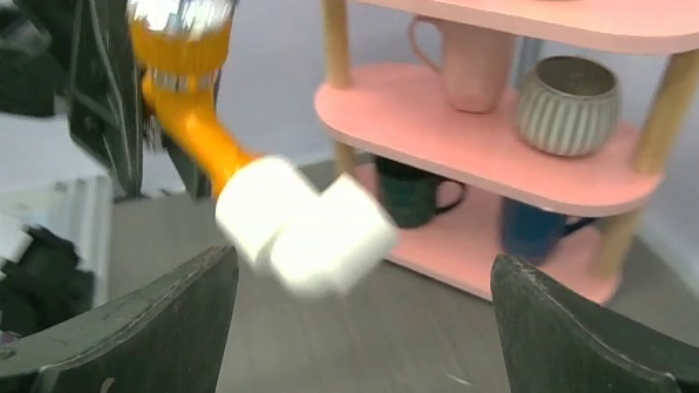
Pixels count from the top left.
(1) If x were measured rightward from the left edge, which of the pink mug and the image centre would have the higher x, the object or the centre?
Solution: the object
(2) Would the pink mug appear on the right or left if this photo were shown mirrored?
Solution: left
